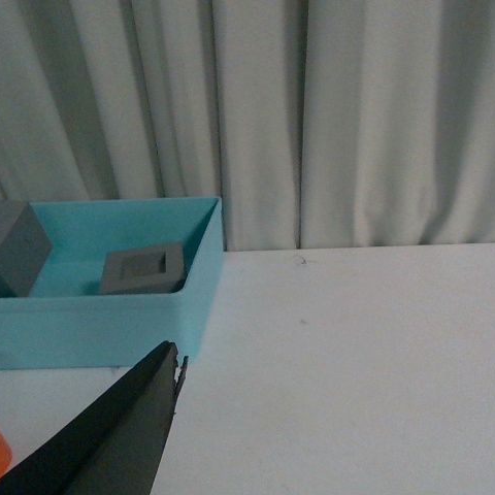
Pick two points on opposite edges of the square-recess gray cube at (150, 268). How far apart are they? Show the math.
True span: about 9.3 cm
Edges: (103, 272), (183, 266)
Span in the image = sqrt((183 - 103)^2 + (272 - 266)^2) = 80 px
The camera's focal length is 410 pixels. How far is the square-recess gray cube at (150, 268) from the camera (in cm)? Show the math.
Distance from the camera = focal length * true span / span in the image = 410 * 9.3 / 80 = 47.7 cm
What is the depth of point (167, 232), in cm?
60.5
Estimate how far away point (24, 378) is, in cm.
44.2
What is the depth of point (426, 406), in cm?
40.2
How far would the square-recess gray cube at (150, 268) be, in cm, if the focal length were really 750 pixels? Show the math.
Distance from the camera = focal length * true span / span in the image = 750 * 9.3 / 80 = 87.2 cm
